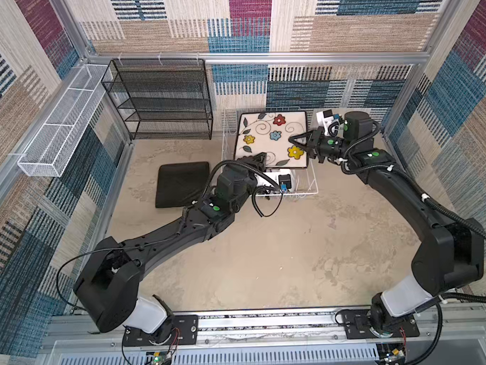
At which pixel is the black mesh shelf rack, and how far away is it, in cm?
(160, 98), 111.7 cm
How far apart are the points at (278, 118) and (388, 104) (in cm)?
61.0
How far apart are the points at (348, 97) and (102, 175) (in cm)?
104.7
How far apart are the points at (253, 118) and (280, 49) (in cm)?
29.9
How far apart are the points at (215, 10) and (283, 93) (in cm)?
41.5
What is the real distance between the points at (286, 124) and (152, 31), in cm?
54.1
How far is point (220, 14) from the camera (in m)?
0.857
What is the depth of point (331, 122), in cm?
76.6
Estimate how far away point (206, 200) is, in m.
0.627
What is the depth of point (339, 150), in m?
0.700
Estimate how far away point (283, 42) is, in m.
0.942
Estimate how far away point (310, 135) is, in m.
0.759
